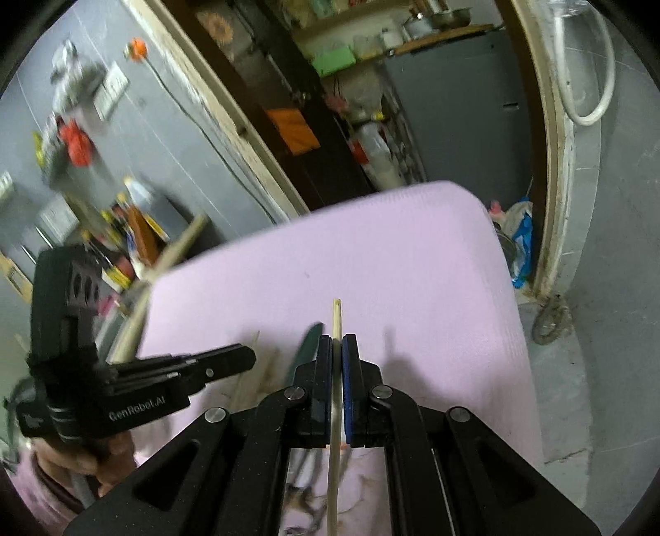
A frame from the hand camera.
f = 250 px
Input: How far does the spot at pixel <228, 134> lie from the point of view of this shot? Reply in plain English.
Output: It's roughly 18.7 in from the lens.
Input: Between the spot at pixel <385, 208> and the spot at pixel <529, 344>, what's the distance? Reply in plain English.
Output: Around 33.6 in, point to point.
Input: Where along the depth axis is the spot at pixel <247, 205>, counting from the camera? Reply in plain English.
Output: The spot at pixel <247, 205> sits about 24.5 in away.
